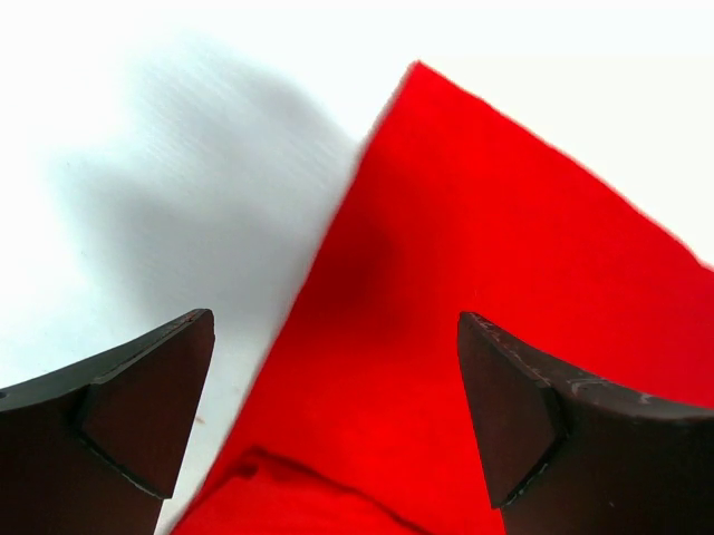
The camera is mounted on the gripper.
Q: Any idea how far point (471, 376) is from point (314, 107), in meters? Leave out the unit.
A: 0.117
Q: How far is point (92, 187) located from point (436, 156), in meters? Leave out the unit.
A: 0.146
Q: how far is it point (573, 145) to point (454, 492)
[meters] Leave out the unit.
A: 0.216
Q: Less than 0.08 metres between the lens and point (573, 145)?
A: nope
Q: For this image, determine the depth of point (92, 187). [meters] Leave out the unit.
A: 0.182
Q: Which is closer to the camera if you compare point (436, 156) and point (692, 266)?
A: point (436, 156)
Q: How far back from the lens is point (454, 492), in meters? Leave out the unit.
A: 0.277
